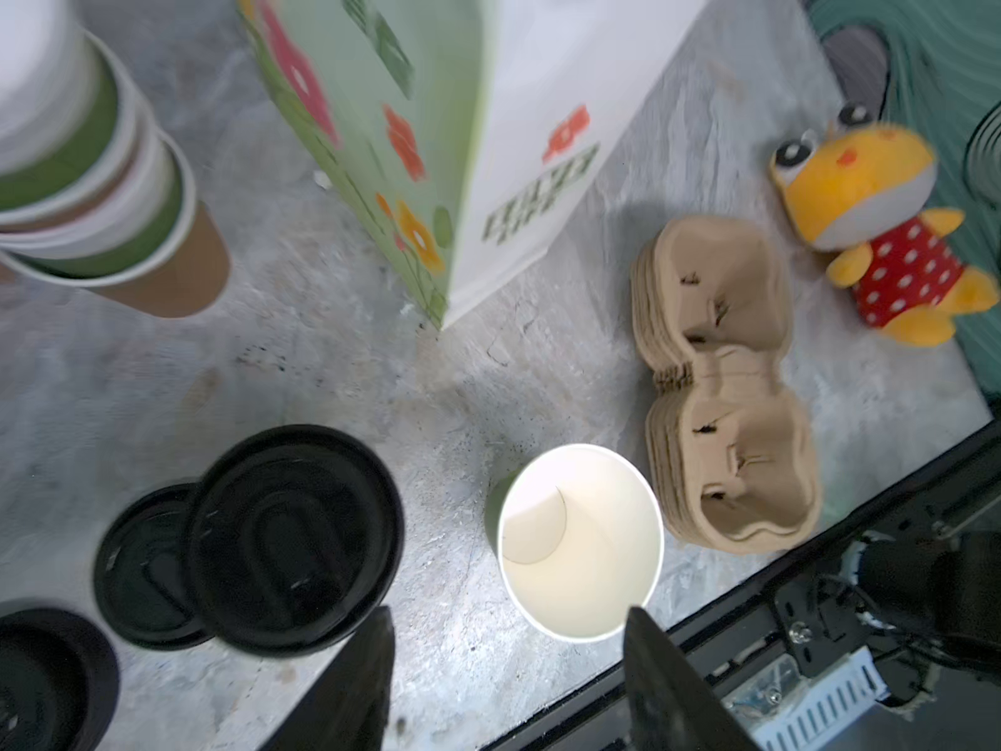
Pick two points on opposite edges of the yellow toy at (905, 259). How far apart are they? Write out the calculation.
True span ≈ 19.3 cm
Edges: (830, 133), (951, 337)
Span in pixels = √((951 − 830)² + (337 − 133)²) = 237 px
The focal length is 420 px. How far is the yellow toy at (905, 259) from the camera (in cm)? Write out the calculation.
Depth = focal length × true span ÷ span in pixels = 420 × 19.3 ÷ 237 = 34.2 cm
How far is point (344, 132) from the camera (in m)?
0.223
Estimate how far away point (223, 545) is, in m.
0.160
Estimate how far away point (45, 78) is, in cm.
13.2
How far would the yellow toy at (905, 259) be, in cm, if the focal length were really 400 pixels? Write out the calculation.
Depth = focal length × true span ÷ span in pixels = 400 × 19.3 ÷ 237 = 32.6 cm
